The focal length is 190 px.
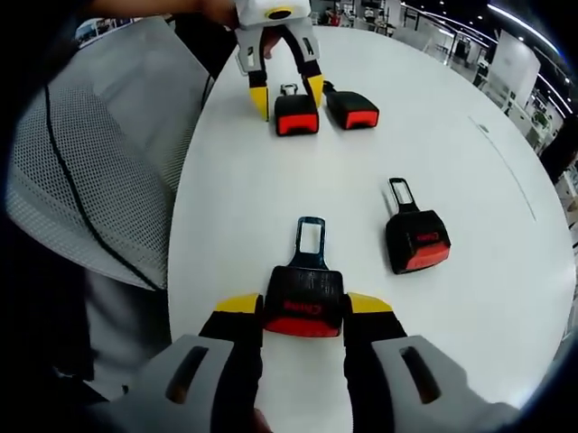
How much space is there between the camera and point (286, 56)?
1.417ft

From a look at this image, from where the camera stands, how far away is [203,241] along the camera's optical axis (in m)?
0.16

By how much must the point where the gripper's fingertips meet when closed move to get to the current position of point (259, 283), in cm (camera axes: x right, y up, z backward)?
(-3.1, 0.9, -1.4)

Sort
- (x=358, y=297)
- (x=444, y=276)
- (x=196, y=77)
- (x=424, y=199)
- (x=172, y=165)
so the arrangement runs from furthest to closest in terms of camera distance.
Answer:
(x=196, y=77) > (x=172, y=165) > (x=424, y=199) > (x=444, y=276) > (x=358, y=297)

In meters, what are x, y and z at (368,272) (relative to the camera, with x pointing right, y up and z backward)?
(0.059, -0.046, -0.142)

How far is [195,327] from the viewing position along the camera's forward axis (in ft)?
0.39

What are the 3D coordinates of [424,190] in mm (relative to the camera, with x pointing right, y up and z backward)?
(149, 29, -183)

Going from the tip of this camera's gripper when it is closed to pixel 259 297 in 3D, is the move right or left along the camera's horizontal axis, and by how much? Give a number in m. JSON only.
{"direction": "left", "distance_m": 0.025}

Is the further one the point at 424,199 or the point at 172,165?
the point at 172,165

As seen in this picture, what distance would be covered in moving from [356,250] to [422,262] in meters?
0.06

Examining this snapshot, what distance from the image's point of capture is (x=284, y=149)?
21.3cm

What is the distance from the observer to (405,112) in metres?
0.27

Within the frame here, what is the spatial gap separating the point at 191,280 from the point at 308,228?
111 millimetres

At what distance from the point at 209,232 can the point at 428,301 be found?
0.21m

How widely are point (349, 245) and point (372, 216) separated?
0.127ft

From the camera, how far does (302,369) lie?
0.11m

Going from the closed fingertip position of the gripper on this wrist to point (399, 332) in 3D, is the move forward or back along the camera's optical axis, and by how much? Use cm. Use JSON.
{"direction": "back", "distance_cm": 6.2}

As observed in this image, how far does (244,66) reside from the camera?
17.3cm

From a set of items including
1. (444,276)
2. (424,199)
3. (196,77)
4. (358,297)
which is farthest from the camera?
(196,77)

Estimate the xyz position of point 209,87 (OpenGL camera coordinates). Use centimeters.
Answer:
(-19.1, 29.0, -32.7)

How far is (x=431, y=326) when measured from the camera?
0.11 meters

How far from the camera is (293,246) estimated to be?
0.15m

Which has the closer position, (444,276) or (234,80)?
(444,276)

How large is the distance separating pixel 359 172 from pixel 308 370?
0.628 ft

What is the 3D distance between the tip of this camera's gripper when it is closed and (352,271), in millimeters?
49

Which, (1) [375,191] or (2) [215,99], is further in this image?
(2) [215,99]

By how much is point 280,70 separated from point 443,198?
0.43 meters
